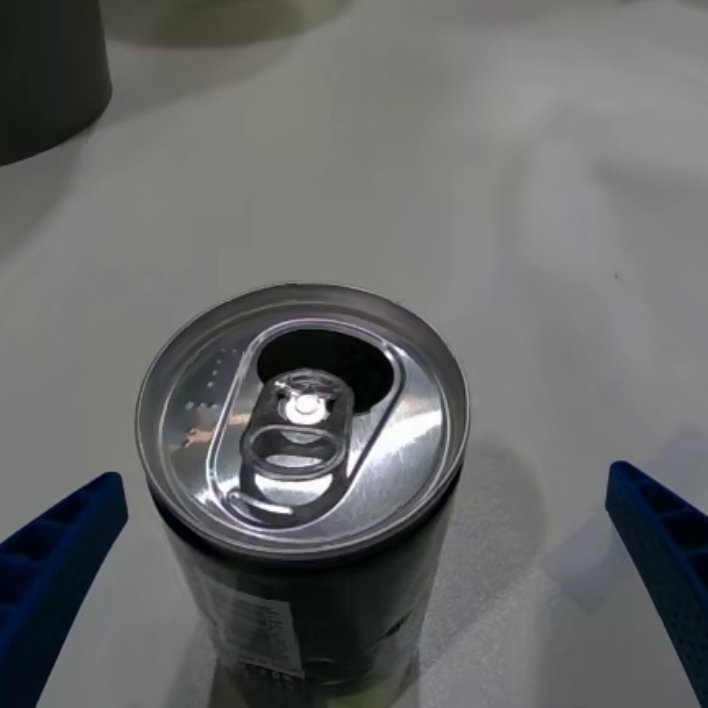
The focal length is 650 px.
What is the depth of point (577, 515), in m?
0.200
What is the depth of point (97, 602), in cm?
17.8
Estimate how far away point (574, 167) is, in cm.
34.3
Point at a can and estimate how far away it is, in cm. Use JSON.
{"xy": [308, 482], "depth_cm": 9.5}
